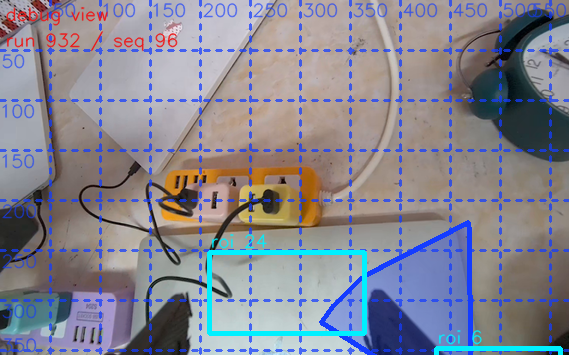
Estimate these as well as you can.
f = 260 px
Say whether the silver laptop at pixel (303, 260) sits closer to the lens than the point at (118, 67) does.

yes

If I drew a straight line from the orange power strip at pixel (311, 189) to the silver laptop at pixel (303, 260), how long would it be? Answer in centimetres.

roughly 6.0 cm

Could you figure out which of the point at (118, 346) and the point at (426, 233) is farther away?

The point at (118, 346) lies farther out.

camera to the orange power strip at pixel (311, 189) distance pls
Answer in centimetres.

It's 22.5 cm away.

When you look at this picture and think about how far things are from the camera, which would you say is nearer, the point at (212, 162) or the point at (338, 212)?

It looks like the point at (338, 212) is nearer.

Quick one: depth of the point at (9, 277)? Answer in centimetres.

Depth: 33.3 cm.

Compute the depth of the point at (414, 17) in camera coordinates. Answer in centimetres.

It's about 26.8 cm away.

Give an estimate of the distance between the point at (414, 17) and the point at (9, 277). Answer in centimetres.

I get 58.1 cm.

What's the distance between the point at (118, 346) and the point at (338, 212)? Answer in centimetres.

About 25.0 cm.

